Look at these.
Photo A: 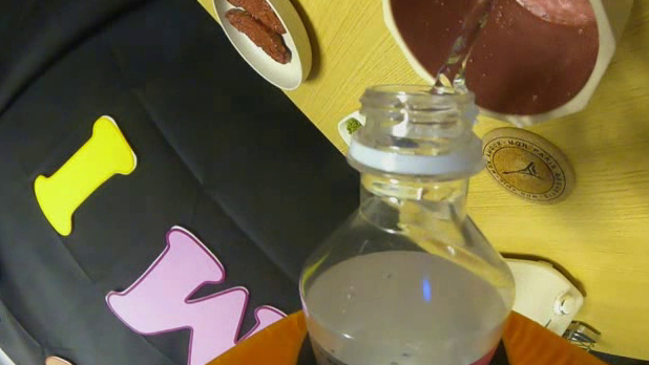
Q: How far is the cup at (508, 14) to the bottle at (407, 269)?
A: ~0.162 m
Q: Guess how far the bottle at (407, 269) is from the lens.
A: ~0.084 m
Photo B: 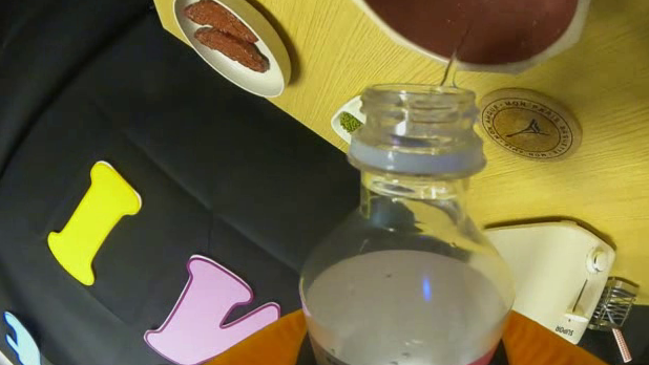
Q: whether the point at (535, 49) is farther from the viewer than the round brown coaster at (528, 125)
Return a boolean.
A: false
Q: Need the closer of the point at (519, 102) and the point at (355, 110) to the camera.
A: the point at (519, 102)
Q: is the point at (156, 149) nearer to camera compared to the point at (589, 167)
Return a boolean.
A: false
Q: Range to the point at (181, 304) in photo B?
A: ~0.647 m
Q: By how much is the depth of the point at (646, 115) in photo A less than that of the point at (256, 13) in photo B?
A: 0.192 m
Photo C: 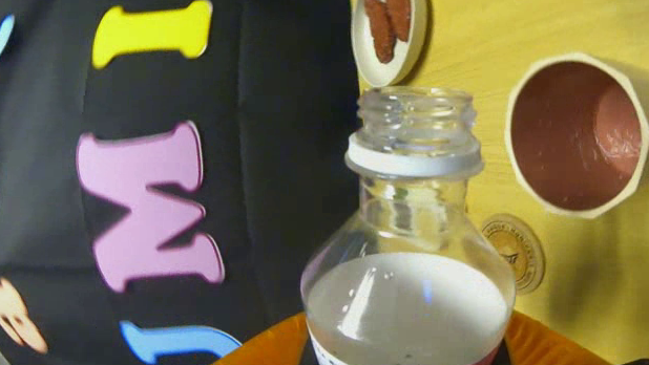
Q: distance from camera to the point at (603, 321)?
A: ~0.200 m
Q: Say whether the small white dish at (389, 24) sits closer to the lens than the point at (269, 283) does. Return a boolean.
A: true
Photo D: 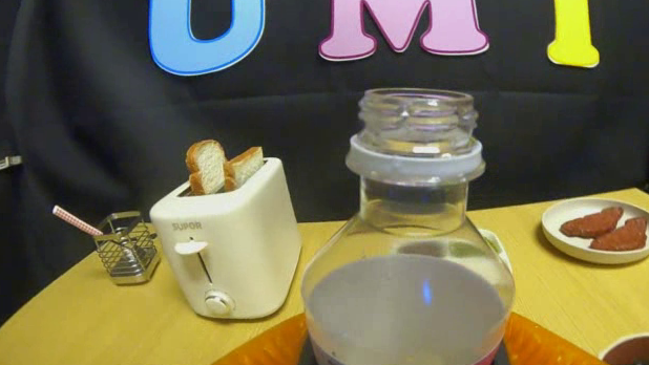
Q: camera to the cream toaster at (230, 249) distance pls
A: ~0.329 m
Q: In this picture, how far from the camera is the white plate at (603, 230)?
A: ~0.391 m
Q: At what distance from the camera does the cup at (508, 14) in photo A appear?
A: ~0.144 m
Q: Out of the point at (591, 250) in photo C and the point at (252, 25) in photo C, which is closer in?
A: the point at (591, 250) in photo C
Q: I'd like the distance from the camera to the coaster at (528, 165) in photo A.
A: ~0.264 m
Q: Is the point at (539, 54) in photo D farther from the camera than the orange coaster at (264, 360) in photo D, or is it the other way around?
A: the point at (539, 54) in photo D
